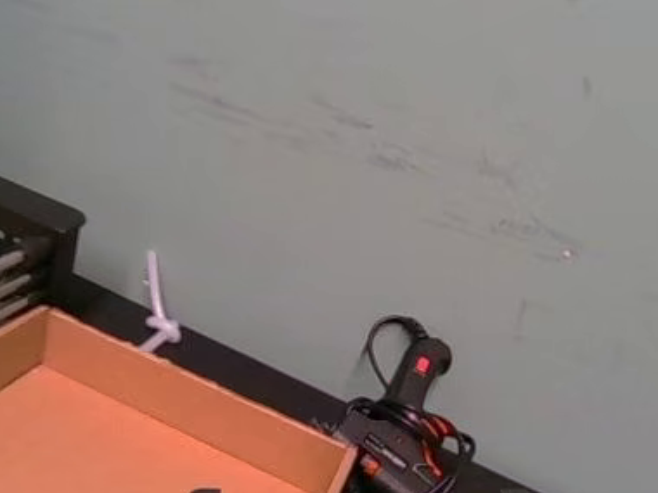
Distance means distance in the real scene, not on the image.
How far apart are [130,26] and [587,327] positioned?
0.348 meters

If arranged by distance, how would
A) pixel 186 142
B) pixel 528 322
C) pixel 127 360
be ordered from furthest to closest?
pixel 186 142, pixel 528 322, pixel 127 360

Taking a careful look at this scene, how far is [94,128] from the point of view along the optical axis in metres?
0.489

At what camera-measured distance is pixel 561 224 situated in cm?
39.7

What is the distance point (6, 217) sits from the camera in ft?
1.293

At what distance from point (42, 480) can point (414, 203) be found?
0.259 meters

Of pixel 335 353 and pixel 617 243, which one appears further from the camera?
pixel 335 353

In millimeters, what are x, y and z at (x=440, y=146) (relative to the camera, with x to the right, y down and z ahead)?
(66, -59, 409)

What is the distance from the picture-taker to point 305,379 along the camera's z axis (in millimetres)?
483

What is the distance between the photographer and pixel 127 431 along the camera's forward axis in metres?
0.376

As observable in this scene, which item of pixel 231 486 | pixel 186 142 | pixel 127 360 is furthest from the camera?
pixel 186 142

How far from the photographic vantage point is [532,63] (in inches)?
14.97

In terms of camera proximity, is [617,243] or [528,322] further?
[528,322]

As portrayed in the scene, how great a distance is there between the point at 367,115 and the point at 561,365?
196 millimetres

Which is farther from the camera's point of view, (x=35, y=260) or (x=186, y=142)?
(x=186, y=142)

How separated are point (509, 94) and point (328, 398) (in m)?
0.229

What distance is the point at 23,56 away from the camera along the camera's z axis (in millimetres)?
494

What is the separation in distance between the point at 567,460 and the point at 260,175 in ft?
0.904

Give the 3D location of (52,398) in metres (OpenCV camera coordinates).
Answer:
(-0.157, 0.087, 0.383)

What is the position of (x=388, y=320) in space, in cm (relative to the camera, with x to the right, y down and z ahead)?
(4.0, 5.0, 45.0)

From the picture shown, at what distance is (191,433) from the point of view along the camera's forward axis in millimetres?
388

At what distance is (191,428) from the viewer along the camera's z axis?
0.387 metres

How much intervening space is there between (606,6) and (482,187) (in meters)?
0.114
